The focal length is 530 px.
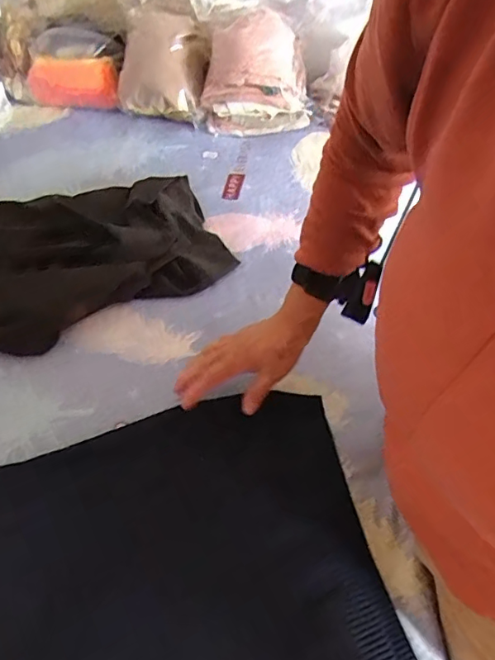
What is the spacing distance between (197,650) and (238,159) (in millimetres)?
771

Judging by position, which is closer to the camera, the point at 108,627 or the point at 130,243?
the point at 108,627

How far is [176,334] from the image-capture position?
27.58 inches

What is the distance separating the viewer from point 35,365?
0.663 metres

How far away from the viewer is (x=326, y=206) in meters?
0.528

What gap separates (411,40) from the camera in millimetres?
285

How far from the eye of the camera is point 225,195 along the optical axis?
2.885 ft

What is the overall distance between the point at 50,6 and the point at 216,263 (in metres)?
0.697

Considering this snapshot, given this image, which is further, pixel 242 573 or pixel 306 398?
pixel 306 398

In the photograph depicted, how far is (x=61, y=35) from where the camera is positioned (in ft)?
3.289

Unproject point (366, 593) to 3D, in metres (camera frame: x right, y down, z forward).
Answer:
(0.118, 0.262, 0.521)

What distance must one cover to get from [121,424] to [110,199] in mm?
375

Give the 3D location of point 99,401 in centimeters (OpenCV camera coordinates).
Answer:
(-17.9, 8.7, 63.2)

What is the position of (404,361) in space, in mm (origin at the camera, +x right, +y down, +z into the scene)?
(96, 19, 321)

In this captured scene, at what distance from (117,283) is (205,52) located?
1.705 ft

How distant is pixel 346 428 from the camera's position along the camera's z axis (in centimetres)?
63.3

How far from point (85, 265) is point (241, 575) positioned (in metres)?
0.441

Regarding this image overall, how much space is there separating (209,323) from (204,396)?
0.136m

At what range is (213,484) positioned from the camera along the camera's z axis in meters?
0.557

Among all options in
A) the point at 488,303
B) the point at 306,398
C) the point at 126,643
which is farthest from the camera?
the point at 306,398

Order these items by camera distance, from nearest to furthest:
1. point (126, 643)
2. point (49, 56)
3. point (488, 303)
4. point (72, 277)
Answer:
point (488, 303) < point (126, 643) < point (72, 277) < point (49, 56)

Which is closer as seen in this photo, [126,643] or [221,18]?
[126,643]

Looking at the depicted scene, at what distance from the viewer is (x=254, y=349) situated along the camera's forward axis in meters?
0.585
